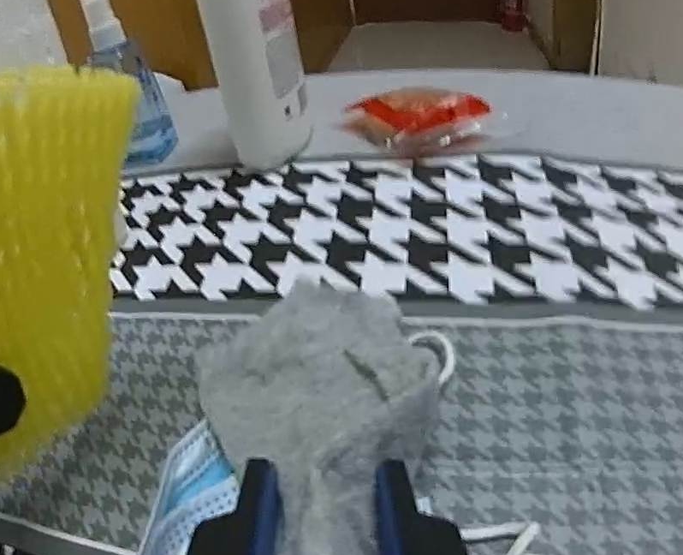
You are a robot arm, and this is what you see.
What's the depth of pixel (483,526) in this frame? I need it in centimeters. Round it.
13 cm
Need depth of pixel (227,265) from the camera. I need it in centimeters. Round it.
24 cm
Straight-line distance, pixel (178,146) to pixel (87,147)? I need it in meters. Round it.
0.26 m
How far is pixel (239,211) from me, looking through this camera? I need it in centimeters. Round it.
27 cm
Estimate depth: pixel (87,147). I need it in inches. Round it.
4 in
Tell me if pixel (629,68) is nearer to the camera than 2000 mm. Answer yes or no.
Yes
